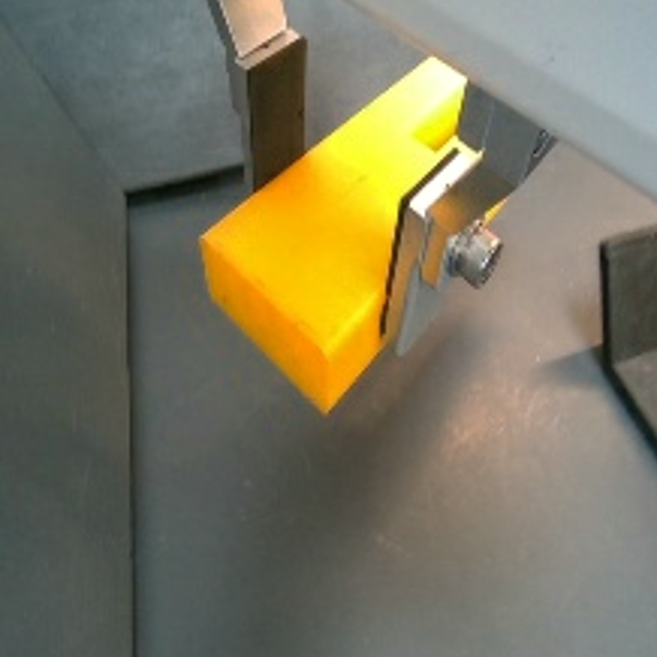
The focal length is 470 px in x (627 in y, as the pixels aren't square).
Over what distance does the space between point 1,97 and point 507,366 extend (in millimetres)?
249

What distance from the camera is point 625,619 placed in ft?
0.536

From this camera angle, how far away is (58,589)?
13.4cm

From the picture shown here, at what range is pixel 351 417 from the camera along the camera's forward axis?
0.656 ft

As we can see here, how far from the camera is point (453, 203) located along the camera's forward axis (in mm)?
104

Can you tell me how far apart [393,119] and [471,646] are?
142 millimetres

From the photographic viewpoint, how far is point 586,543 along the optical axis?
6.93 inches

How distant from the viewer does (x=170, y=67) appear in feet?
0.849

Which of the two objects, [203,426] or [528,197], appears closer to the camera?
[203,426]

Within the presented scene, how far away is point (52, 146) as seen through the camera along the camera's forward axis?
0.224 meters

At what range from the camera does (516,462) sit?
0.192m

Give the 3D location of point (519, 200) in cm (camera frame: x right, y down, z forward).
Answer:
(10.9, -5.5, 27.6)

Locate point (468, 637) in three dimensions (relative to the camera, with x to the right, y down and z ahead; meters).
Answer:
(0.047, 0.078, 0.158)

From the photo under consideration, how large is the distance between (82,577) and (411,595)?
10.9cm

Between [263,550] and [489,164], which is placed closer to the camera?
[489,164]

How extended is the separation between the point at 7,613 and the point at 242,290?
91 millimetres

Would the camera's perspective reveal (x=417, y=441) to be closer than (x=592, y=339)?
Yes

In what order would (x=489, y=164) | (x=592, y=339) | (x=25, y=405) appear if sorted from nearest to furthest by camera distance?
(x=489, y=164) → (x=25, y=405) → (x=592, y=339)

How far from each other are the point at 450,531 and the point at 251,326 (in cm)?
9.6

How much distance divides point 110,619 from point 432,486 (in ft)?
0.392

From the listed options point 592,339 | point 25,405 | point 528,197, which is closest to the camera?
point 25,405

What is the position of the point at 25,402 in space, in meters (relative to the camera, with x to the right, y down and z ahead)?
(-0.102, 0.019, 0.152)

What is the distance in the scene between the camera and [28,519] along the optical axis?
0.445ft
